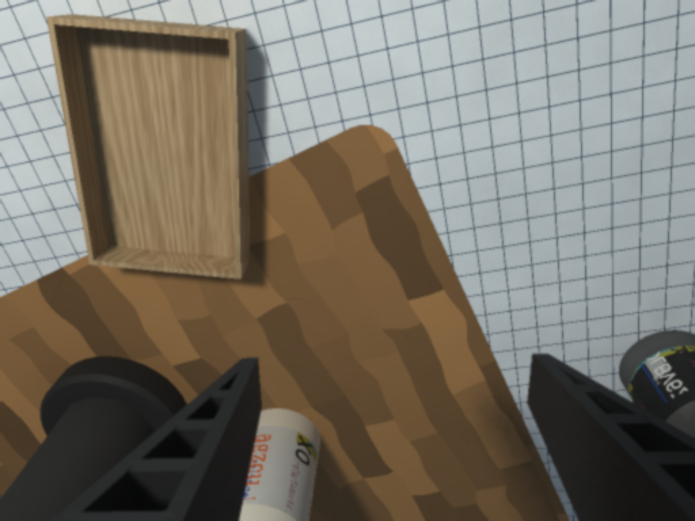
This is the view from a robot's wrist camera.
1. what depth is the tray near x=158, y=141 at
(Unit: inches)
That's 10.3 in.
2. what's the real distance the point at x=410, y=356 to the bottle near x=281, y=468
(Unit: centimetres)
Close to 9.7 cm.
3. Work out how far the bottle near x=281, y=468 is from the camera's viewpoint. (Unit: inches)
Looks like 11.9 in.
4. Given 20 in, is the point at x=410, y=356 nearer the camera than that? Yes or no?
yes
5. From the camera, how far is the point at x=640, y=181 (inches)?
It's 10.2 in away.
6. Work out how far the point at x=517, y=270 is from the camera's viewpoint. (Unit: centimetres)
Close to 28.6 cm.
